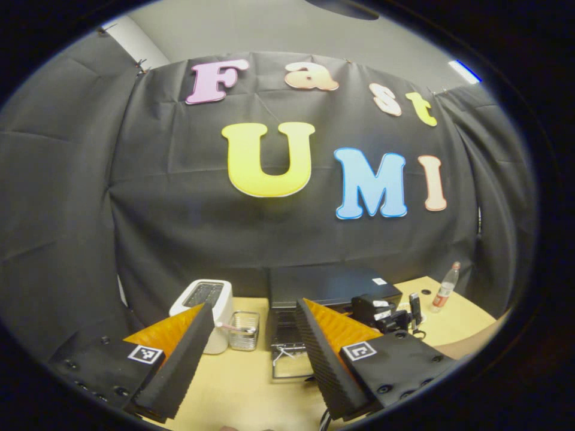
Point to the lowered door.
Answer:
(291, 365)

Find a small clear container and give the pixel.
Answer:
[244, 338]

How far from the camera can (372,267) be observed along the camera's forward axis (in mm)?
766

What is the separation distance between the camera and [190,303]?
383 mm

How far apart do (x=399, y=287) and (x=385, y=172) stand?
23.72 inches

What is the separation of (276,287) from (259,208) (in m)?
0.324

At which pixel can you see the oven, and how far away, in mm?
[327, 281], 507 mm

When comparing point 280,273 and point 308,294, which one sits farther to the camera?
point 280,273

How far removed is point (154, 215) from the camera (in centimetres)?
60.9

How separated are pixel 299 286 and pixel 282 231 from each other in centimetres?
26.4

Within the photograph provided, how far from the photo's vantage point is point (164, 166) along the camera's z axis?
604 millimetres

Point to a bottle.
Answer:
[444, 287]

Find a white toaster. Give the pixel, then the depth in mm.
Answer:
(223, 306), 397 mm

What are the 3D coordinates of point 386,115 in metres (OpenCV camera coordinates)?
(0.520, -0.547, 0.737)

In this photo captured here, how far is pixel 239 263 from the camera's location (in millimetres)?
677

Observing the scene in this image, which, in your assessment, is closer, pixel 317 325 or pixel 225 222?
pixel 317 325

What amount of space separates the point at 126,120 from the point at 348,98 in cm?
104.1

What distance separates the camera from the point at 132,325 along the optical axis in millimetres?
553

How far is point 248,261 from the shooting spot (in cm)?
68.3

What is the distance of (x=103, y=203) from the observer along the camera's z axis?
1.586ft

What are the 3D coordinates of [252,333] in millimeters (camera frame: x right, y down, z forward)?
(-71, 336, 389)

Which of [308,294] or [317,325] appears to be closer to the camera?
[317,325]
